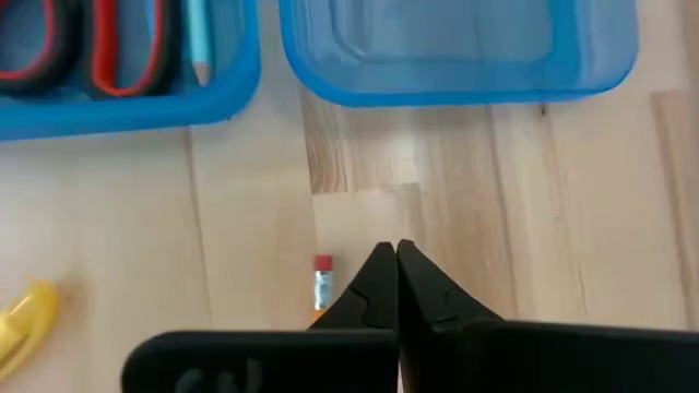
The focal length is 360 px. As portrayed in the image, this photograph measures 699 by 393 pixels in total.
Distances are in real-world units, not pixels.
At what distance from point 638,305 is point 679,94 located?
9.7 centimetres

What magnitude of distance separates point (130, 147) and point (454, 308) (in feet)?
0.426

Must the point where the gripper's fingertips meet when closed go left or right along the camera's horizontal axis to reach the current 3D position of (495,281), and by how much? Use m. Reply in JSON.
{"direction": "right", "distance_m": 0.048}

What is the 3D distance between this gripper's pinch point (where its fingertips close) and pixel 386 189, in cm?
4.0

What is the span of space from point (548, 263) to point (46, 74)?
0.203 m

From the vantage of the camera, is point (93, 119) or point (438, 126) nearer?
point (93, 119)

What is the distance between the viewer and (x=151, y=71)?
12.5 cm

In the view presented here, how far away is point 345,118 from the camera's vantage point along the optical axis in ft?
0.467

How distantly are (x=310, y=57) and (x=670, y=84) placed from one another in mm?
162

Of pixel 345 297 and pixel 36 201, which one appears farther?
pixel 36 201

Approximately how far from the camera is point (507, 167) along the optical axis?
0.487 ft

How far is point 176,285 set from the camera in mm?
132

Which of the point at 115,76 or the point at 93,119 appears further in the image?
the point at 115,76

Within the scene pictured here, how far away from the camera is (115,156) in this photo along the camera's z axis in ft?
0.434

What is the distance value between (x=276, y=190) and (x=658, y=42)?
18.3 centimetres

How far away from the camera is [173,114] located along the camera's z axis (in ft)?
0.356

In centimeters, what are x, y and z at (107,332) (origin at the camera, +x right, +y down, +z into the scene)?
(-9.0, 4.9, 12.9)

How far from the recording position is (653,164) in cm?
15.6

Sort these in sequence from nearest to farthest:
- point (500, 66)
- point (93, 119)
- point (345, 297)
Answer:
point (345, 297) < point (93, 119) < point (500, 66)

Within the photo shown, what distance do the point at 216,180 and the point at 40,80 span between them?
67 millimetres

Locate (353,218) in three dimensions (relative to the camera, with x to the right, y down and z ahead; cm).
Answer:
(0.0, 0.8, 14.0)

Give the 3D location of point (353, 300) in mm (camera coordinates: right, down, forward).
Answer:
(0, 20, 68)

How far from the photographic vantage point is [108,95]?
0.123m

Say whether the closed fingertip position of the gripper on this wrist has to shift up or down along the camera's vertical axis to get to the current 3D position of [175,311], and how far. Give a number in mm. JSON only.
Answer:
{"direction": "down", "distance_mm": 24}

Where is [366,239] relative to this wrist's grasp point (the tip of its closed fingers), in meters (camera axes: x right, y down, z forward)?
(-0.005, -0.002, 0.031)

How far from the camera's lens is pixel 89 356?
0.419 feet

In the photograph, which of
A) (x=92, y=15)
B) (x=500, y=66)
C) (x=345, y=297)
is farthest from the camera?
(x=500, y=66)
